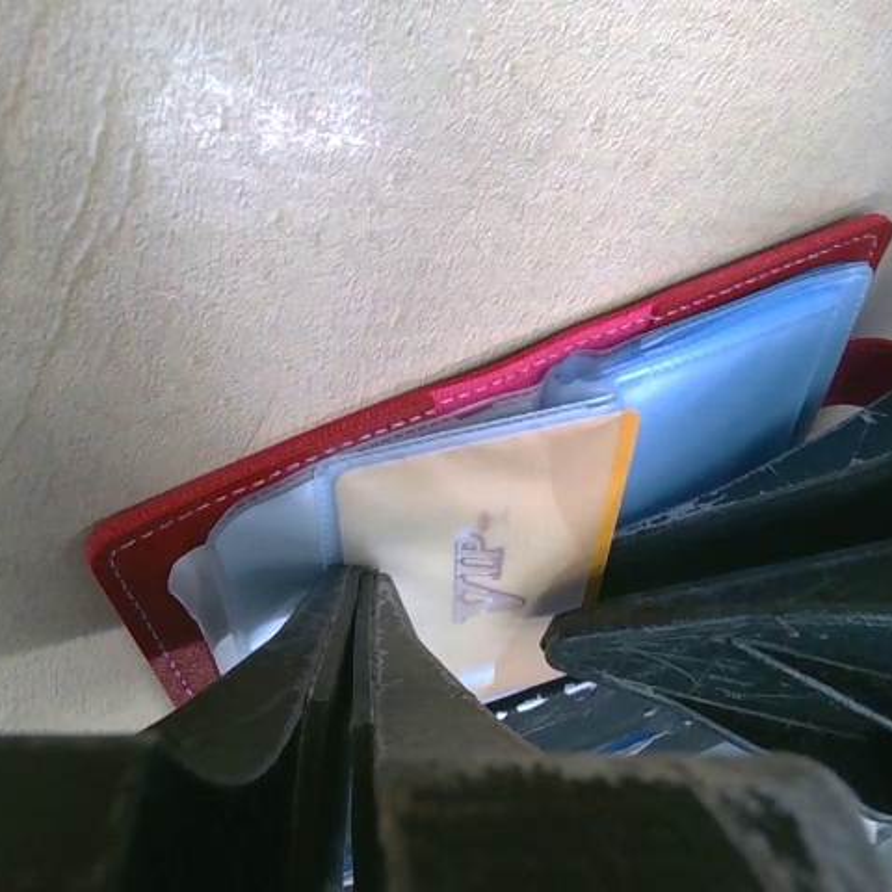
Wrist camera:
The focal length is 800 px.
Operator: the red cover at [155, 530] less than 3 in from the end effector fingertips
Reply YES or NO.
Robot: YES
